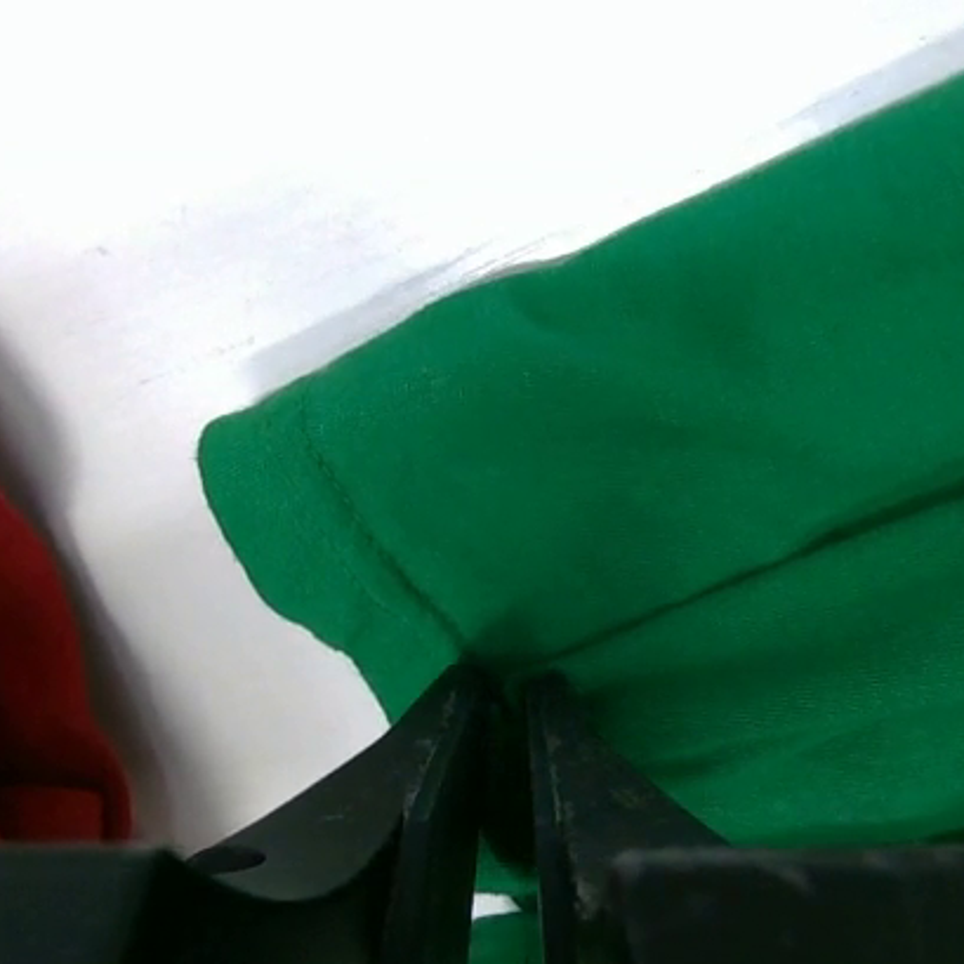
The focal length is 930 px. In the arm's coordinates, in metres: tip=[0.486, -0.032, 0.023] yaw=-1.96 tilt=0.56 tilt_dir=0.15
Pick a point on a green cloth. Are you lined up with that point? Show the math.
Green cloth: pixel (870, 470)
Going straight down, the gripper lands at: (503, 679)
Error right in the image ≈ 0.051 m
Error up in the image ≈ 0.041 m
Image right, in the arm's axes = (cos(yaw), sin(yaw)) = (cos(-1.96), sin(-1.96)) = (-0.379, -0.925)
Image up, in the arm's axes = (-sin(yaw), cos(yaw)) = (0.925, -0.379)
Move = error right × image right + error up × image up = 0.051 × (-0.379, -0.925) + 0.041 × (0.925, -0.379) = (0.019, -0.063) m
Target = tip + move = (0.486, -0.032) + (0.019, -0.063) = (0.505, -0.095) m
Length of the move = √(0.019² + (-0.063)²) = 0.066 m
Lined up (within 0.02 m)? 0.066 ≥ 0.02, so no
